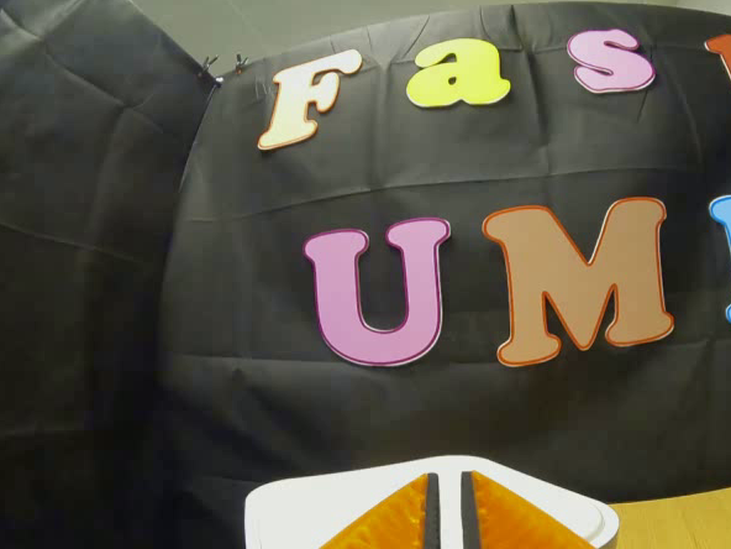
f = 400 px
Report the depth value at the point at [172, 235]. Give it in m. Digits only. 0.902
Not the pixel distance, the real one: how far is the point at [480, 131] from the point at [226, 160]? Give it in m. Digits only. 0.629
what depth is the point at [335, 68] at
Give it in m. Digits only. 0.872
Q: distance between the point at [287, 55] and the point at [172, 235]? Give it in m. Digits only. 0.660
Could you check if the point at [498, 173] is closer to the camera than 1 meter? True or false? True
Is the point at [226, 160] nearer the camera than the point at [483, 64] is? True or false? False
